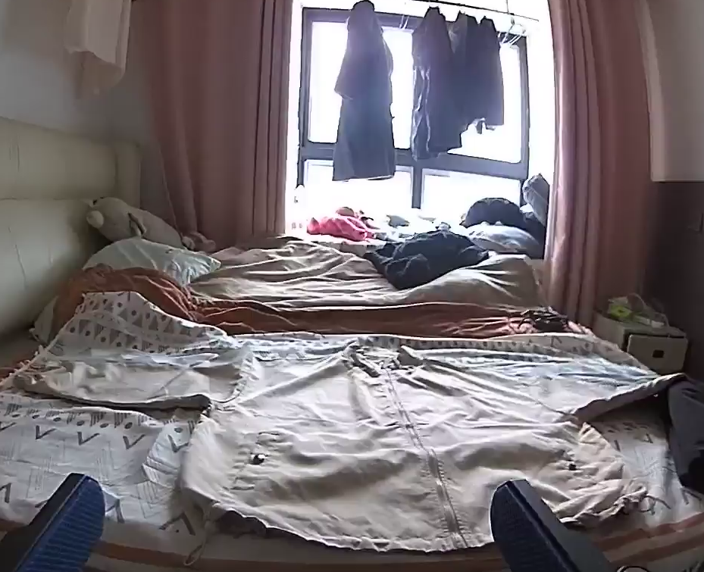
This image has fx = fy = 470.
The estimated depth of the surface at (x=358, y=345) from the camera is 3.8 ft.
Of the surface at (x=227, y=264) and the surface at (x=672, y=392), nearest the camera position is the surface at (x=672, y=392).
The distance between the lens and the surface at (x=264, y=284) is 5.4 ft.
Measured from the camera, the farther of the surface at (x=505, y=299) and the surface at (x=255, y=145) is the surface at (x=255, y=145).
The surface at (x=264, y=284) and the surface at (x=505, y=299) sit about 2.8 ft from each other.
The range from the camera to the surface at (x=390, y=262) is 6.3 ft.
